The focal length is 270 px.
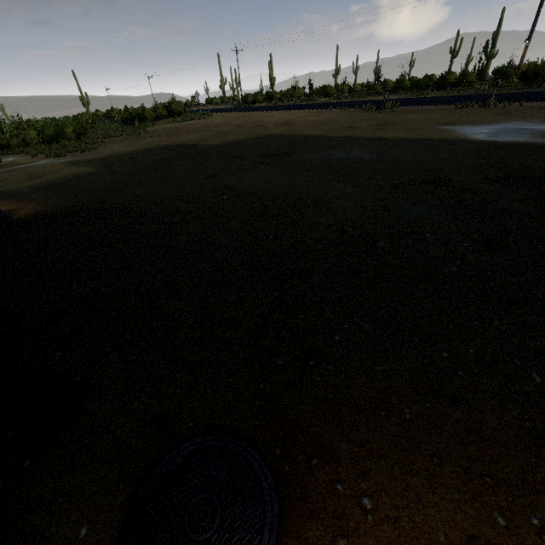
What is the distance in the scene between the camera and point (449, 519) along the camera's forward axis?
56.8 inches

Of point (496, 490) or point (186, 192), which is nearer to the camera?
point (496, 490)

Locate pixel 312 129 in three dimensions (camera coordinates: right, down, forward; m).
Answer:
(2.17, -7.86, 14.92)

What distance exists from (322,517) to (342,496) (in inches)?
6.2

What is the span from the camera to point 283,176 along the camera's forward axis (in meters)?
7.35

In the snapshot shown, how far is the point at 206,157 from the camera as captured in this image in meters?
11.0

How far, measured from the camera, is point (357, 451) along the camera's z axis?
1740 mm

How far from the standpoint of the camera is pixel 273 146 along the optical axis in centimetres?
1167

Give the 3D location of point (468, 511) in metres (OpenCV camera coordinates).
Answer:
(1.06, 1.28, 1.46)

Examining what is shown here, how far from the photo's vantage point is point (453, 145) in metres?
8.55

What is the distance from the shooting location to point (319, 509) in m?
1.53

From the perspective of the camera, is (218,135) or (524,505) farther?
(218,135)

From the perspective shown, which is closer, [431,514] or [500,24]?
[431,514]

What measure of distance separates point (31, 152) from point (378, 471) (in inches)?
974

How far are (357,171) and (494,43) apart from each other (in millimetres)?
54996

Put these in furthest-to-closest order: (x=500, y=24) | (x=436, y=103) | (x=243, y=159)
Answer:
(x=500, y=24), (x=436, y=103), (x=243, y=159)

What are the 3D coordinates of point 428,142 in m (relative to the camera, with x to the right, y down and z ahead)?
(5.32, -4.42, 9.27)

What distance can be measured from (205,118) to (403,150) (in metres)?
25.8

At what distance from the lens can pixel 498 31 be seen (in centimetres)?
3941

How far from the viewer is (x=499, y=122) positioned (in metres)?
11.1

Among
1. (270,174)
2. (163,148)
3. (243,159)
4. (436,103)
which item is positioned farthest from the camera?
(436,103)

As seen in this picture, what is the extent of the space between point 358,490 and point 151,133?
2761cm

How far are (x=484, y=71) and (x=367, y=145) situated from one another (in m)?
52.0
